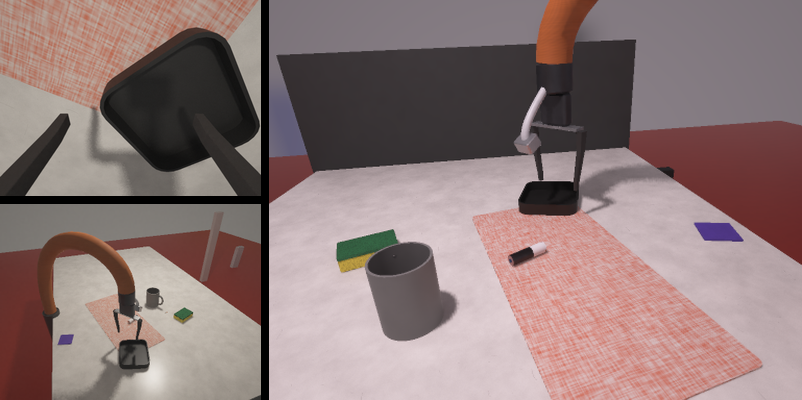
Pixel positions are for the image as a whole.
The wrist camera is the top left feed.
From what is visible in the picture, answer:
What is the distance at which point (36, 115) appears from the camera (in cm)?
19.3

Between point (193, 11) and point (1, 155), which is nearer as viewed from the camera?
point (193, 11)

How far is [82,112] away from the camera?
19.0 cm

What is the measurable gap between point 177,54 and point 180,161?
0.134 meters

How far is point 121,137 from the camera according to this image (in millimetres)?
210

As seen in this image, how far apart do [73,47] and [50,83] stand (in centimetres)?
4.8

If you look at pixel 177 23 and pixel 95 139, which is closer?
pixel 177 23

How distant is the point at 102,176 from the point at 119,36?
21.1 centimetres

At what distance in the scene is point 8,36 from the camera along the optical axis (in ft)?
0.475

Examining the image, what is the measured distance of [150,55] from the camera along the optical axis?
0.466 ft

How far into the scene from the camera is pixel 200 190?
27.0cm

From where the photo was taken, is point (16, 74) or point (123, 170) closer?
point (16, 74)

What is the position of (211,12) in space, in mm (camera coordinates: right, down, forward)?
(67, -71, 133)

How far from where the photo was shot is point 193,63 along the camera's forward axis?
15.2 centimetres

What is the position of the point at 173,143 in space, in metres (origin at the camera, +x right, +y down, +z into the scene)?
(0.055, 0.058, 0.206)

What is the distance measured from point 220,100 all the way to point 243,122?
41 mm

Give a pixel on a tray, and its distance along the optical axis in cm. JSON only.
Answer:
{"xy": [177, 98], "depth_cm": 17.2}

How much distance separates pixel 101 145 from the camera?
217 millimetres
